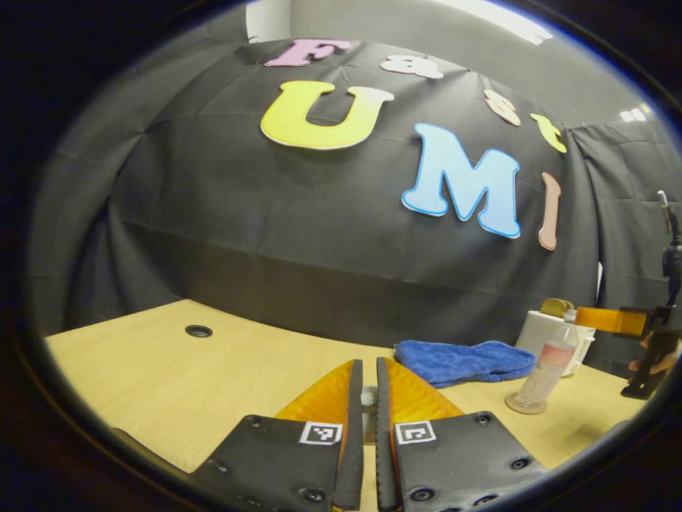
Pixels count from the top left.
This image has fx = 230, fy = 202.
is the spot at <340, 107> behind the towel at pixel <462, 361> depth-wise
Yes.
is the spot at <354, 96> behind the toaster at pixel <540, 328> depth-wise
Yes.
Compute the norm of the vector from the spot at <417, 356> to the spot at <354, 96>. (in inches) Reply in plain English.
Measured point to point, the spot at <417, 356> and the spot at <354, 96> are 31.5 inches apart.
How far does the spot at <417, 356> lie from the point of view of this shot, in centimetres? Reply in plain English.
The camera is separated from the spot at <417, 356> by 39.9 centimetres.
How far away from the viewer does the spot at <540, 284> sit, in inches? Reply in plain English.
The range from the camera to the spot at <540, 284> is 20.4 inches.
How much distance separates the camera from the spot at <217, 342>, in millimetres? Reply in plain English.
From the viewpoint of this photo, the spot at <217, 342> is 350 millimetres away.
